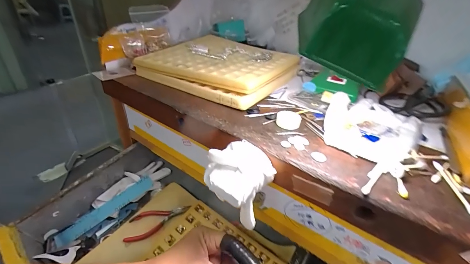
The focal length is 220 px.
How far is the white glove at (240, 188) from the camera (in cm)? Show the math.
Endpoints: (209, 149), (252, 229)
True size: about 11.0 cm
Size in pixels = sqrt((252 - 209)^2 + (229 - 149)^2) = 91 px
Depth = focal length * true size / size in pixels = 220 * 11.0 / 91 = 26.6 cm
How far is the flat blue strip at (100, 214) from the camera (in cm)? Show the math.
Endpoints: (46, 251), (151, 179)
True size: about 26.3 cm
Size in pixels = sqrt((151 - 46)^2 + (251 - 179)^2) = 127 px
Depth = focal length * true size / size in pixels = 220 * 26.3 / 127 = 45.6 cm
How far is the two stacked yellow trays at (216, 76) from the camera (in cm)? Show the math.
Endpoints: (141, 55), (278, 88)
True size: about 29.9 cm
Size in pixels = sqrt((278 - 141)^2 + (88 - 55)^2) = 141 px
Depth = focal length * true size / size in pixels = 220 * 29.9 / 141 = 46.7 cm
